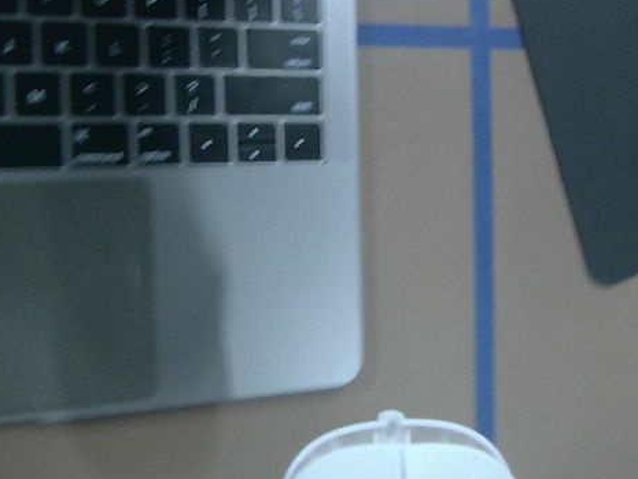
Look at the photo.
Query: Tell me the distance from the viewpoint to pixel (283, 62). Use cm. A rough figure will do. Format: JSON
Result: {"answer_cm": 26}
Query: Need depth of pixel (114, 306) from the camera. Use cm. A rough figure will do. Format: JSON
Result: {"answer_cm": 26}
Query: Along the viewing direction, how far away is pixel (367, 345)? Use cm. A rough figure will do. Format: JSON
Result: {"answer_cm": 29}
